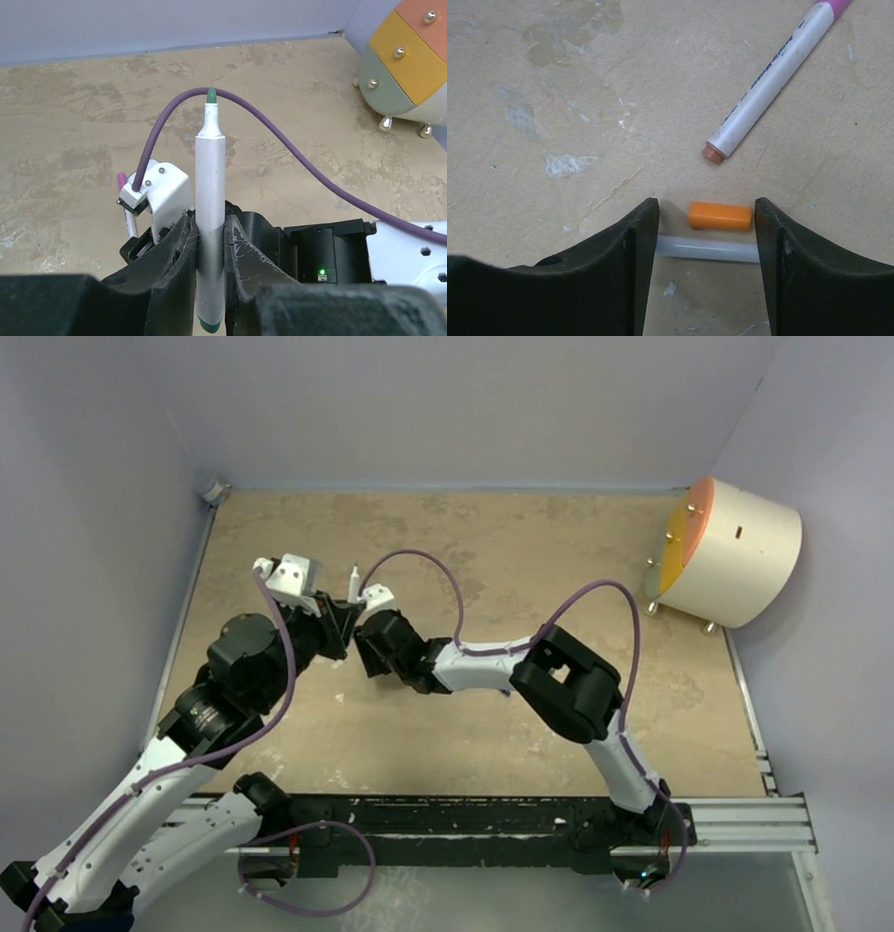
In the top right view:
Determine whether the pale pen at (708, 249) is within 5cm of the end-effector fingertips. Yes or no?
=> yes
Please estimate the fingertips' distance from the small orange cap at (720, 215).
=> It measures 0.9cm.
